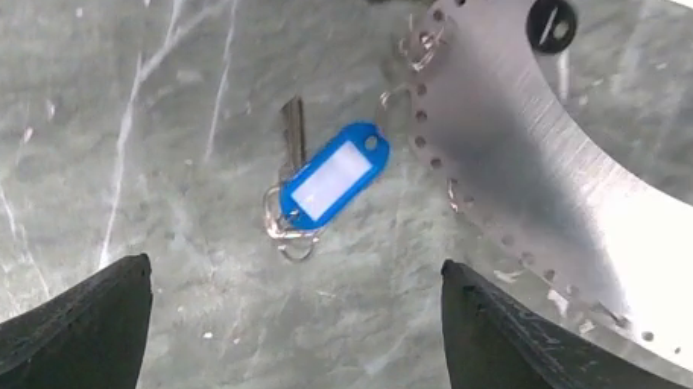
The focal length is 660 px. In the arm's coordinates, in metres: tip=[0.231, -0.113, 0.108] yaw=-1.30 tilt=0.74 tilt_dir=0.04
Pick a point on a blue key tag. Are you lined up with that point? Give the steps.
Blue key tag: at (344, 167)
Where the gripper would land, going straight down: (251, 195)
Error right in the image ≈ 0.034 m
Error up in the image ≈ 0.010 m
Image right, in the arm's axes = (cos(yaw), sin(yaw)) = (cos(-1.30), sin(-1.30)) = (0.267, -0.964)
Image up, in the arm's axes = (-sin(yaw), cos(yaw)) = (0.964, 0.267)
Move = error right × image right + error up × image up = 0.034 × (0.267, -0.964) + 0.010 × (0.964, 0.267) = (0.019, -0.030) m
Target = tip + move = (0.231, -0.113) + (0.019, -0.030) = (0.250, -0.143) m
Distance to move = √(0.019² + (-0.030)²) = 0.036 m
Lined up (within 0.02 m)? 0.036 ≥ 0.02, so no
